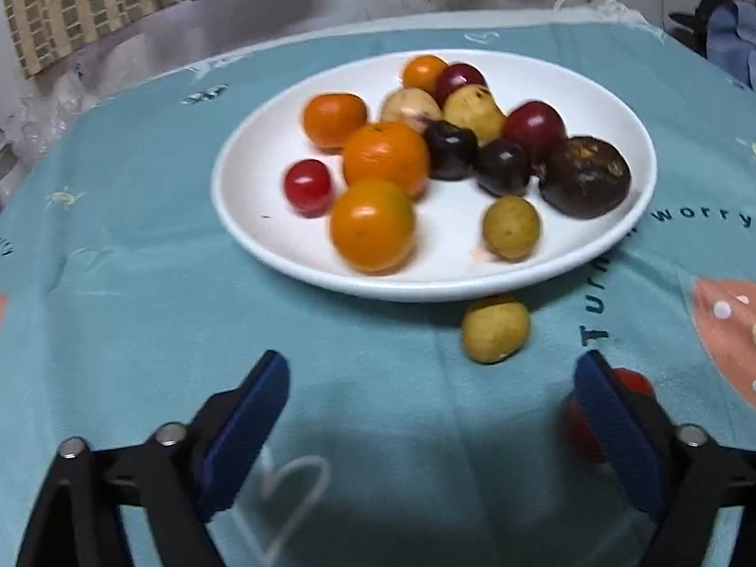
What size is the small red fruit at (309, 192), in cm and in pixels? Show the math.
True size ≈ 3.0 cm
Edges: (301, 160), (315, 217)
Apparent size = √((315 - 301)² + (217 - 160)²) = 59 px
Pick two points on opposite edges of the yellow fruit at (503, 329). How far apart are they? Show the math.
True size ≈ 2.6 cm
Edges: (461, 334), (530, 326)
Apparent size = √((530 - 461)² + (334 - 326)²) = 69 px
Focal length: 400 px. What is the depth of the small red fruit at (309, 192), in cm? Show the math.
Distance from the camera = focal length · true size / apparent size = 400 · 3.0 / 59 = 20.3 cm
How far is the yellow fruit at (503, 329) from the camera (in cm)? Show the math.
Distance from the camera = focal length · true size / apparent size = 400 · 2.6 / 69 = 15.1 cm
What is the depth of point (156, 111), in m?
0.35
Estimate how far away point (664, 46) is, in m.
0.37
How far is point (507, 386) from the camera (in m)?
0.14
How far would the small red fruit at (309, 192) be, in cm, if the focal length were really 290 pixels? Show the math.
Distance from the camera = focal length · true size / apparent size = 290 · 3.0 / 59 = 14.7 cm
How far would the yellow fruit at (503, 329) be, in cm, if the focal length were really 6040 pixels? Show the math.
Distance from the camera = focal length · true size / apparent size = 6040 · 2.6 / 69 = 227.6 cm
